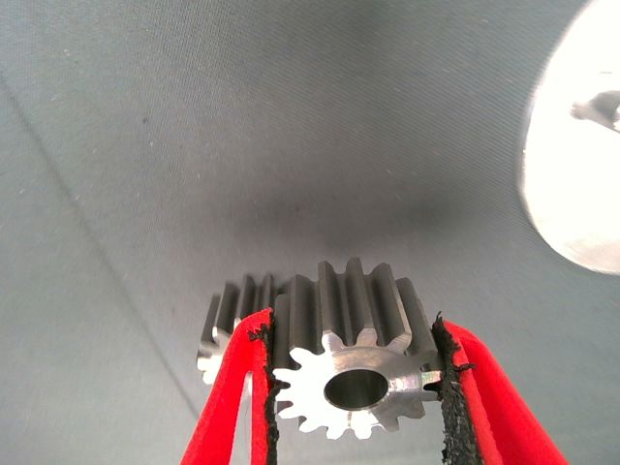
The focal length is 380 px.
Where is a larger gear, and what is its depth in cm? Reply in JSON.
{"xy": [356, 358], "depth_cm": 8.2}
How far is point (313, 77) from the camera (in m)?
0.128
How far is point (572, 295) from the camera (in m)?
0.191
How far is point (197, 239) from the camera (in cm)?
15.8
